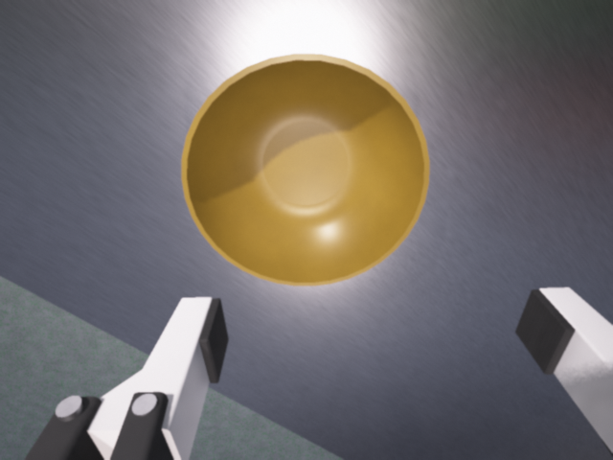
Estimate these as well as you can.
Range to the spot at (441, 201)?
about 25.4 cm
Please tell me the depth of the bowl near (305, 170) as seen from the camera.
about 23.7 cm
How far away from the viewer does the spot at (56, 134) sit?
about 22.8 cm
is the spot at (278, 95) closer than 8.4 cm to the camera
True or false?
false
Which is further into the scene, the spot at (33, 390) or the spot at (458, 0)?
the spot at (33, 390)
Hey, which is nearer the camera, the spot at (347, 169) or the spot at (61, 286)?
the spot at (347, 169)
